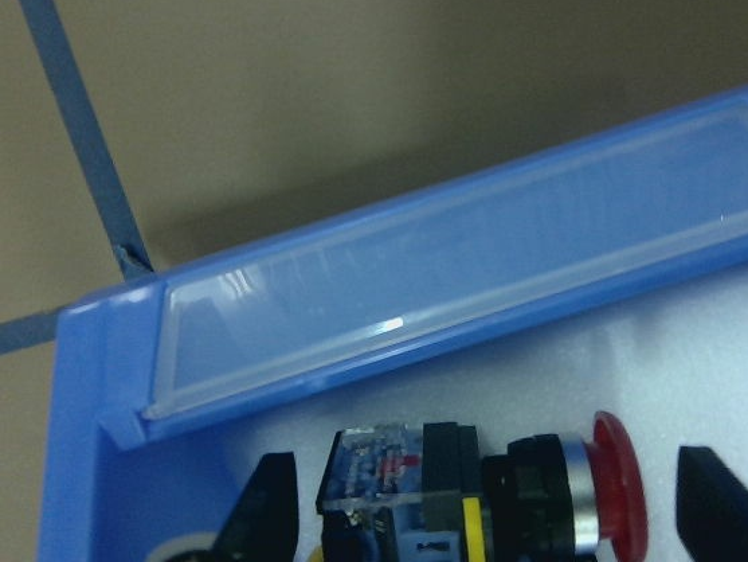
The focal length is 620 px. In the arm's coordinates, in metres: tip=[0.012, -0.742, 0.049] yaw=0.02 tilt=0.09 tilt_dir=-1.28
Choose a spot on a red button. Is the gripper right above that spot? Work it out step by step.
Red button: pixel (610, 503)
Going straight down, the gripper lands at: (481, 464)
Error right in the image: about 0.029 m
Error up in the image: about -0.003 m
Image right, in the arm's axes = (cos(yaw), sin(yaw)) = (cos(0.02), sin(0.02)) = (1.000, 0.020)
Image up, in the arm's axes = (-sin(yaw), cos(yaw)) = (-0.020, 1.000)
Move = error right * image right + error up * image up = 0.029 * (1.000, 0.020) + (-0.003) * (-0.020, 1.000) = (0.029, -0.002) m
Target = tip + move = (0.012, -0.742) + (0.029, -0.002) = (0.041, -0.744) m
Length of the move = sqrt(0.029^2 + (-0.002)^2) = 0.029 m
Lined up (within 0.02 m)? 0.029 >= 0.02, so no
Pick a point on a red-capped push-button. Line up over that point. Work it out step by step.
Red-capped push-button: pixel (537, 508)
Going straight down, the gripper lands at: (481, 464)
Error right in the image: about 0.012 m
Error up in the image: about -0.003 m
Image right, in the arm's axes = (cos(yaw), sin(yaw)) = (cos(0.02), sin(0.02)) = (1.000, 0.020)
Image up, in the arm's axes = (-sin(yaw), cos(yaw)) = (-0.020, 1.000)
Move = error right * image right + error up * image up = 0.012 * (1.000, 0.020) + (-0.003) * (-0.020, 1.000) = (0.012, -0.003) m
Target = tip + move = (0.012, -0.742) + (0.012, -0.003) = (0.024, -0.745) m
Length of the move = sqrt(0.012^2 + (-0.003)^2) = 0.012 m
Lined up already (within 0.02 m)? 0.012 < 0.02, so yes
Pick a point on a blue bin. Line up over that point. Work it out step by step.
Blue bin: pixel (79, 453)
Going straight down, the gripper lands at: (481, 464)
Error right in the image: about -0.088 m
Error up in the image: about 0.019 m
Image right, in the arm's axes = (cos(yaw), sin(yaw)) = (cos(0.02), sin(0.02)) = (1.000, 0.020)
Image up, in the arm's axes = (-sin(yaw), cos(yaw)) = (-0.020, 1.000)
Move = error right * image right + error up * image up = -0.088 * (1.000, 0.020) + 0.019 * (-0.020, 1.000) = (-0.088, 0.017) m
Target = tip + move = (0.012, -0.742) + (-0.088, 0.017) = (-0.076, -0.725) m
Length of the move = sqrt((-0.088)^2 + 0.017^2) = 0.090 m
Lined up already (within 0.02 m)? 0.090 >= 0.02, so no
